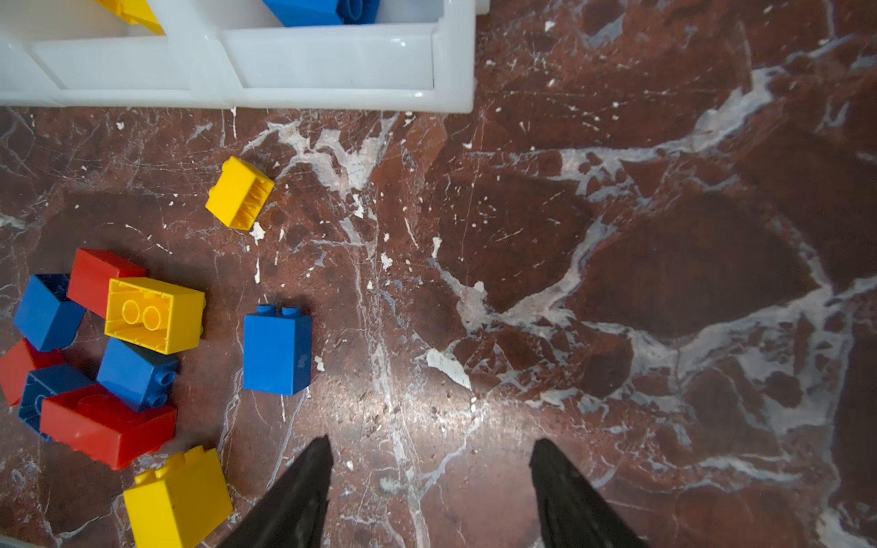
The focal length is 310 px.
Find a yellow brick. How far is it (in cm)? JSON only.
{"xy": [178, 501], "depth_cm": 16.8}
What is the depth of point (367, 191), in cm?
16.7
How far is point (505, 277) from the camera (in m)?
0.152
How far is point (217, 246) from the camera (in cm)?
19.1
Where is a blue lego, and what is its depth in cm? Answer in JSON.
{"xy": [275, 334], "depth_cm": 16.4}
